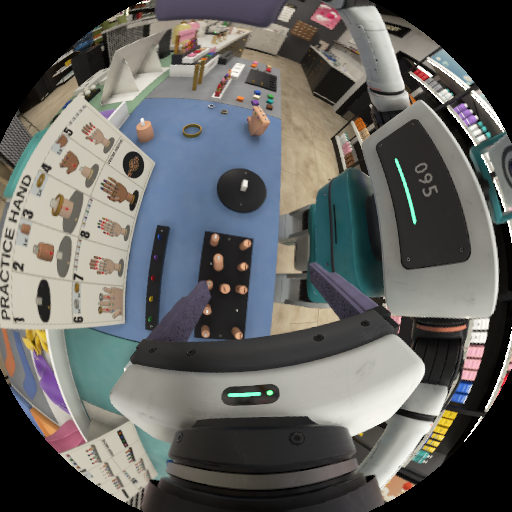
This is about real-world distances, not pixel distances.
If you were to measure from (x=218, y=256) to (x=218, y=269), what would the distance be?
37 mm

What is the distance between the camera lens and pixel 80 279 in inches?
7.35

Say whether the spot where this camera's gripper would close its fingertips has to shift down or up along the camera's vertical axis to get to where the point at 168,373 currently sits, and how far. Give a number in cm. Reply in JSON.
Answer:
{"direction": "down", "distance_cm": 1.7}

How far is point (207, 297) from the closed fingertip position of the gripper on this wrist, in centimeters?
6.6

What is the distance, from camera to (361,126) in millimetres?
1383

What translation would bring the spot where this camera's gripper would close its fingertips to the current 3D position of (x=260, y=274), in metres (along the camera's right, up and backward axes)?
(0.008, -0.014, -0.207)

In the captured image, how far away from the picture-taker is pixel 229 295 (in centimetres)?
37.4

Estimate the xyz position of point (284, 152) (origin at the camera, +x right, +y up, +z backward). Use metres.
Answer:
(0.313, 1.136, -1.591)

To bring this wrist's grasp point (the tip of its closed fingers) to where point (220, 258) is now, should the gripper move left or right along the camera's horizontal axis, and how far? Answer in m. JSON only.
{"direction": "left", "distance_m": 0.077}

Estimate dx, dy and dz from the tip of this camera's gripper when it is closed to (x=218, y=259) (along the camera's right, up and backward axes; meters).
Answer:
(-0.079, 0.024, -0.132)

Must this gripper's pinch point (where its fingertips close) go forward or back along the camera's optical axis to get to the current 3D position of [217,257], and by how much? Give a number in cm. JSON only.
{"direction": "forward", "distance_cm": 13.4}

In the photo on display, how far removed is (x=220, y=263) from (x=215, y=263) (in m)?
0.011

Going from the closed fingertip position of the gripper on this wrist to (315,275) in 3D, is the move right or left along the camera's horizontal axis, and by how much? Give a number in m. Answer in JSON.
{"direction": "right", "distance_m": 0.062}

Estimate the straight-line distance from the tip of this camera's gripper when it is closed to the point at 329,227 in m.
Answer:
0.200

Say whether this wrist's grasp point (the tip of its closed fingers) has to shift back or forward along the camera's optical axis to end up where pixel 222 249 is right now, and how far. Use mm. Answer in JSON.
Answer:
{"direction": "forward", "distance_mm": 179}

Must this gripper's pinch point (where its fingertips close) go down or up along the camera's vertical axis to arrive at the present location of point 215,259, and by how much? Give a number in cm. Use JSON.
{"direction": "up", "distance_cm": 2.4}

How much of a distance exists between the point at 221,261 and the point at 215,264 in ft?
0.050

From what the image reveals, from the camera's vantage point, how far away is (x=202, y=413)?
1.35 inches

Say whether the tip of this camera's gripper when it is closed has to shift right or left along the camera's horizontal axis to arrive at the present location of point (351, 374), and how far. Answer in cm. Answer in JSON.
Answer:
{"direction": "right", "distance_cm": 2.9}

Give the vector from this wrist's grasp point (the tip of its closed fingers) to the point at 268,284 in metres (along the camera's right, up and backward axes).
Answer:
(0.028, -0.040, -0.210)
